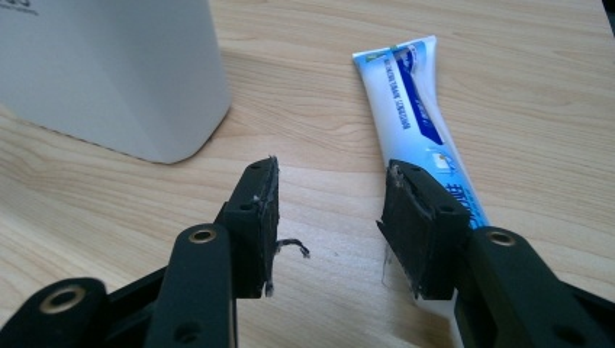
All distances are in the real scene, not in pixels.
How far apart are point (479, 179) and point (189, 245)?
6.41 inches

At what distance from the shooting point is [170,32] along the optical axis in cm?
13.7

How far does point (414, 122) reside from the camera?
155 mm

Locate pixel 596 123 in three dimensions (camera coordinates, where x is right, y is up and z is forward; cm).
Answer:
(18.3, 3.1, 19.8)

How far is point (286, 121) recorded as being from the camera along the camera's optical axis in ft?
0.671

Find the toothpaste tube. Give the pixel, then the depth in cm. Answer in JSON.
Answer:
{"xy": [417, 115], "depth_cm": 15.9}

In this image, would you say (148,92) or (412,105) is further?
(412,105)

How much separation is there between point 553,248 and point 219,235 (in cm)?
16.1

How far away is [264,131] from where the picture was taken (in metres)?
0.200

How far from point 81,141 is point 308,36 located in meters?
0.183

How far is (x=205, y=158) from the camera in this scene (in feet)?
0.616

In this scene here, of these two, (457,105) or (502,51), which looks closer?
(457,105)

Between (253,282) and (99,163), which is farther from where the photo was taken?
(99,163)

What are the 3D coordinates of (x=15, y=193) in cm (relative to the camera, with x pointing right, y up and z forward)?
(-16.5, -1.1, 17.7)

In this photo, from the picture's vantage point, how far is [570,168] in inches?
7.00

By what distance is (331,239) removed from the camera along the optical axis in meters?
0.156

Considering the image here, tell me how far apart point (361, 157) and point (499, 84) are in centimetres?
12.3

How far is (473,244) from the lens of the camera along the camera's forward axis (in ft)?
0.228
